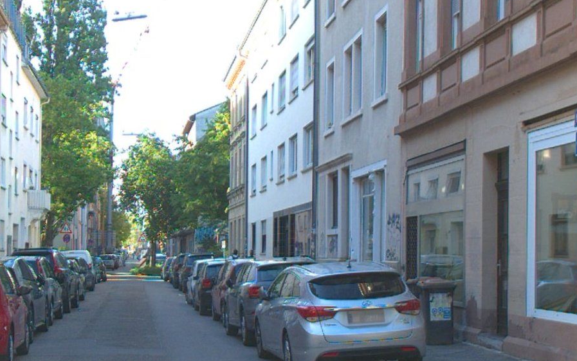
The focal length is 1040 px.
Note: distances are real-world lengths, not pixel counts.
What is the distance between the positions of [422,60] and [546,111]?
21.6 ft

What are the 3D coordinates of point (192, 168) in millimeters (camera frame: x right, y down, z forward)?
(-6323, -776, 68319)

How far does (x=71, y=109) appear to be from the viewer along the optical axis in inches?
2824

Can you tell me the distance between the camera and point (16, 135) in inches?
2100

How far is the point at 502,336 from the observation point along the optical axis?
54.8ft

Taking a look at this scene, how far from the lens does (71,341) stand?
18683 mm

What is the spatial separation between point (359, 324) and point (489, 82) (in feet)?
17.7

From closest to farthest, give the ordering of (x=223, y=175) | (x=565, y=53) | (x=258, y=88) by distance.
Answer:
(x=565, y=53)
(x=258, y=88)
(x=223, y=175)

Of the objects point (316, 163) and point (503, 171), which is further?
point (316, 163)

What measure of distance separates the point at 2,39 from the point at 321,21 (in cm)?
1847

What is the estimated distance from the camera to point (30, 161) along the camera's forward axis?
60022mm

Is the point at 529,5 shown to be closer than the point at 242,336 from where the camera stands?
Yes

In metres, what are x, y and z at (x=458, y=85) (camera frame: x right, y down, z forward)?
(2.98, -1.59, 18.91)

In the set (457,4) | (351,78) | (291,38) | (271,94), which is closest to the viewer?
(457,4)

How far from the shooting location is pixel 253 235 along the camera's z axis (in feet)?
170

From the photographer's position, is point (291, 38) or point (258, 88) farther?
point (258, 88)

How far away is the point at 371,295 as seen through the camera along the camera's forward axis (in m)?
13.5

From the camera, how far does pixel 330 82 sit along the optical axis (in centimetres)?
3199

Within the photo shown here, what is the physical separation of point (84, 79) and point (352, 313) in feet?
220

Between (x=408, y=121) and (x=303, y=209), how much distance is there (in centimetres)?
1427

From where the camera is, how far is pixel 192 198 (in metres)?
67.4

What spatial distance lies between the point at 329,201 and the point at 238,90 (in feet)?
93.7

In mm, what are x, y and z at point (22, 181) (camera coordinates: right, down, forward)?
(-14414, 6, 55337)
